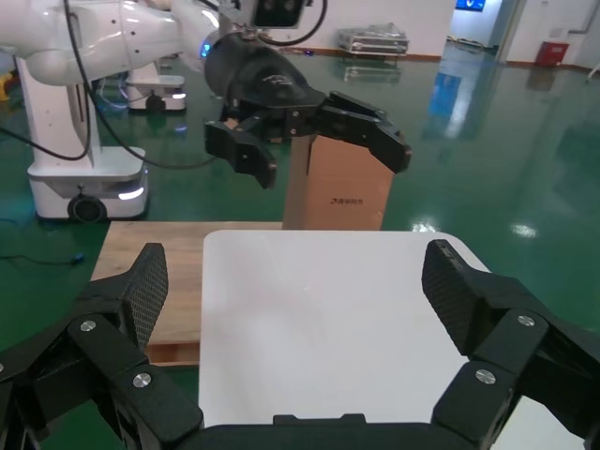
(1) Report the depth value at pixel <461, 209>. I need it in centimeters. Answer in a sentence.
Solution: Measured from the camera, pixel <461, 209> is 177 centimeters away.
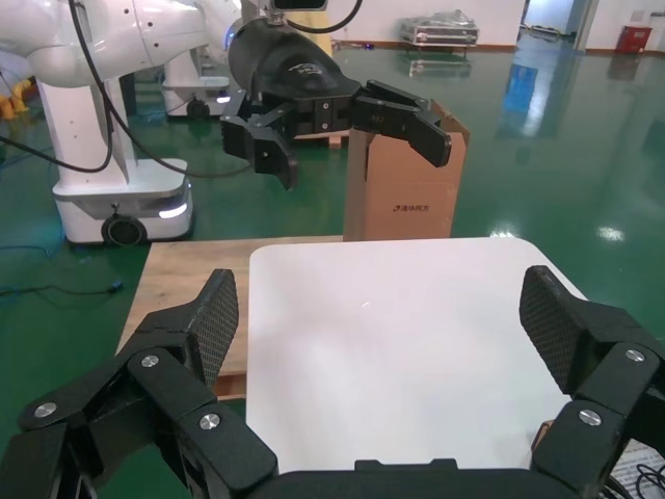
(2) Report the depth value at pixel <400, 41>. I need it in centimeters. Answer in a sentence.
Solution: Measured from the camera, pixel <400, 41> is 355 centimeters away.
